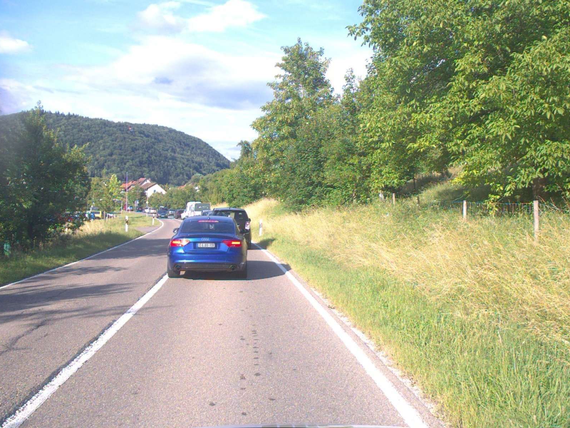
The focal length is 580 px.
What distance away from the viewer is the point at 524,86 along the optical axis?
41.7ft

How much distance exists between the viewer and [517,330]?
636cm

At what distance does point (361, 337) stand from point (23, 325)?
175 inches

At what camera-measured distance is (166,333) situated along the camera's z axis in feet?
23.6

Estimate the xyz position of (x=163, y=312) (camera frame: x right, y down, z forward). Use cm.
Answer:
(-188, 145, 885)

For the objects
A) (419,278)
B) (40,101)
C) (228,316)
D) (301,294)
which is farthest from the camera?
(40,101)

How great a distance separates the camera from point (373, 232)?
19.9 meters

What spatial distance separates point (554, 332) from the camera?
605cm

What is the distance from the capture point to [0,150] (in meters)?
15.4

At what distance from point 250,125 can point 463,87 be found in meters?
36.0

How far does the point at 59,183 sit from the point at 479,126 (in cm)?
1616

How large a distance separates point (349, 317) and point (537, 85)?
7479 mm

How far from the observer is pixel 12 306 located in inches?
356

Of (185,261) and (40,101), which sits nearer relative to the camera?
(185,261)

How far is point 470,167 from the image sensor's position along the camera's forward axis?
1495cm

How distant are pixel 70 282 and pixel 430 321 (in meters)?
7.86

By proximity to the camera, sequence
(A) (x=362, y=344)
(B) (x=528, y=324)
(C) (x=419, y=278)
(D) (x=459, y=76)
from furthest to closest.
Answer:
(D) (x=459, y=76), (C) (x=419, y=278), (A) (x=362, y=344), (B) (x=528, y=324)

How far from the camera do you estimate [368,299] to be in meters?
9.74

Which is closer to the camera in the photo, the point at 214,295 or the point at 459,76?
the point at 214,295

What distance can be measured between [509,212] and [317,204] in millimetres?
23920

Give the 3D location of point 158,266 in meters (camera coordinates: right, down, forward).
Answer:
(-3.46, 1.38, 15.69)

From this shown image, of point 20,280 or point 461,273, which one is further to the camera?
point 20,280

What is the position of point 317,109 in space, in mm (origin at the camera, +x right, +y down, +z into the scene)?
(2348, -7145, 41437)
